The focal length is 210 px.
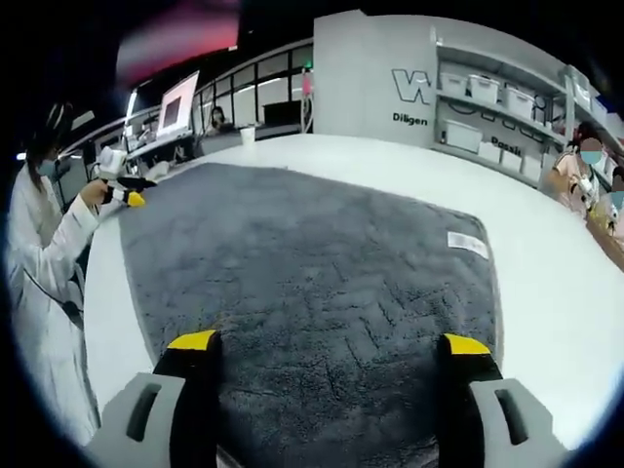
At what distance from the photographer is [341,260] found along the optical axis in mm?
171

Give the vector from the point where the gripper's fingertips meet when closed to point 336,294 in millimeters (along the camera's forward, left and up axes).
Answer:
(13, 2, 19)

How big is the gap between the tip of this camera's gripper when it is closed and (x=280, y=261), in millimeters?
75

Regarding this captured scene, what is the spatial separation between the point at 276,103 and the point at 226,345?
13.737 feet

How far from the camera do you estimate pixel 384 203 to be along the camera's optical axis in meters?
0.263

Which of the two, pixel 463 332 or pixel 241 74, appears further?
pixel 241 74

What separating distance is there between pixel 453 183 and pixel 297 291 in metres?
0.428

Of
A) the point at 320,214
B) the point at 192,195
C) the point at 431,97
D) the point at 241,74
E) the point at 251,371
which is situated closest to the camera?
the point at 251,371

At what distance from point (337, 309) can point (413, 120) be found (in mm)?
2742

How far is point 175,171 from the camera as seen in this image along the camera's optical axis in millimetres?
565

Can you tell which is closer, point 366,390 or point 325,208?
point 366,390

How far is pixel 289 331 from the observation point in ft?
0.381

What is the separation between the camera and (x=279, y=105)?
3.164 m

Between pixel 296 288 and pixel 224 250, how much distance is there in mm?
89

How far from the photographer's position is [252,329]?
0.116 meters

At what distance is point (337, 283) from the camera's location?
15.0cm

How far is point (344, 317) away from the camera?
0.410 ft

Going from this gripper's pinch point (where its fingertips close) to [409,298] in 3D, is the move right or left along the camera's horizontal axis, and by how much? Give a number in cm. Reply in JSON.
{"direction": "right", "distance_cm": 5.0}

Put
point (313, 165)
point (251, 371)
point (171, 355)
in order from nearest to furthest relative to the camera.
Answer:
1. point (171, 355)
2. point (251, 371)
3. point (313, 165)

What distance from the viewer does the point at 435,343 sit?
0.102 m

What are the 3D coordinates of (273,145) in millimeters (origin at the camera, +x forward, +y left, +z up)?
(759, 202, 397)

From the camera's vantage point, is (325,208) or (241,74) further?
(241,74)

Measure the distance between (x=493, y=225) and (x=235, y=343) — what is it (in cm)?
34.5

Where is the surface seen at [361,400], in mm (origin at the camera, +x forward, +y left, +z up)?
(80, -19, -78)

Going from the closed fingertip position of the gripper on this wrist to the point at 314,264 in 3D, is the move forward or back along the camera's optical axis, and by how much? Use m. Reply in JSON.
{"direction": "forward", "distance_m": 0.040}

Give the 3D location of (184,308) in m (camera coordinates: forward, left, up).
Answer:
(0.124, 0.104, -0.049)

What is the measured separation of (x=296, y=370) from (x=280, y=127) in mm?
2886
